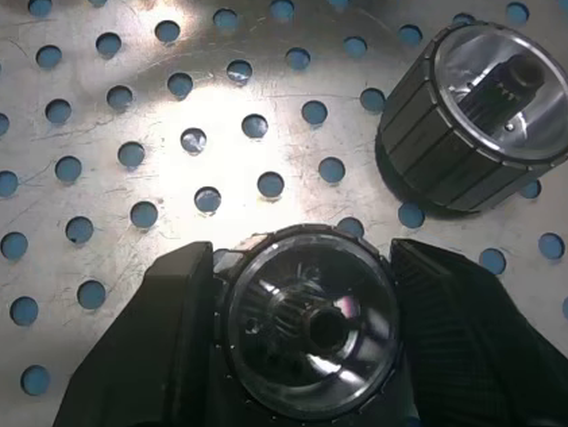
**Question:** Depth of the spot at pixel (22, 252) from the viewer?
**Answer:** 11.3 centimetres from the camera.

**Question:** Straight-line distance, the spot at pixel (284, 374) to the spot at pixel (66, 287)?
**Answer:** Roughly 5.1 centimetres.

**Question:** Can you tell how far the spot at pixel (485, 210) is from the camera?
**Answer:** Roughly 12.4 centimetres.

